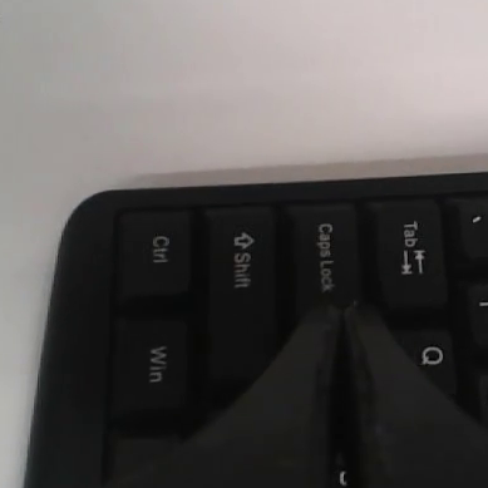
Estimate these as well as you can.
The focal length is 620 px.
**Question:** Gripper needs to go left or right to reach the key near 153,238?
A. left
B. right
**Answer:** A. left

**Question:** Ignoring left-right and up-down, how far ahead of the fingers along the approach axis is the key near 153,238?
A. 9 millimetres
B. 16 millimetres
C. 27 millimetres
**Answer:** C. 27 millimetres

